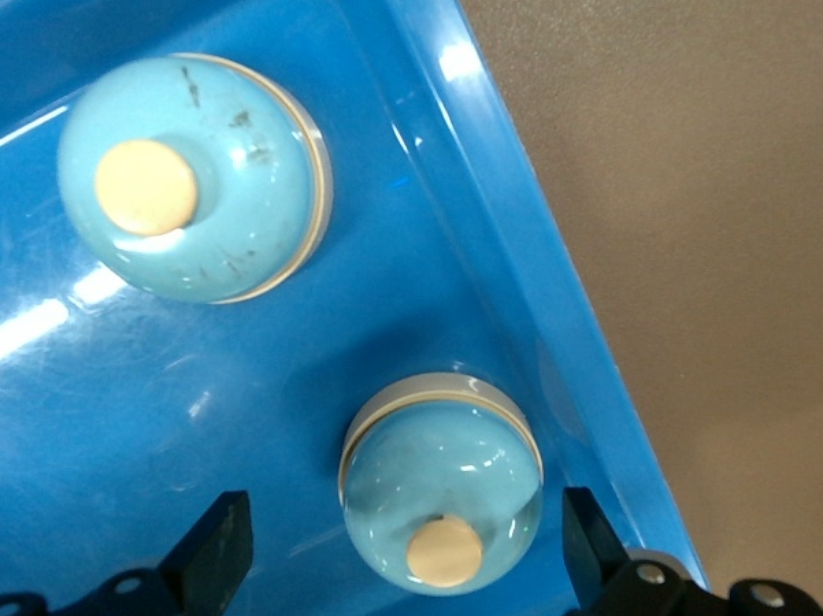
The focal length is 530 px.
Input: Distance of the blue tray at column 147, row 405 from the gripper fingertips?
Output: That's about 8.7 centimetres.
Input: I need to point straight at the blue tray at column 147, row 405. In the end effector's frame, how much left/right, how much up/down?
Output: Move 8.2 centimetres left and 2.8 centimetres up.
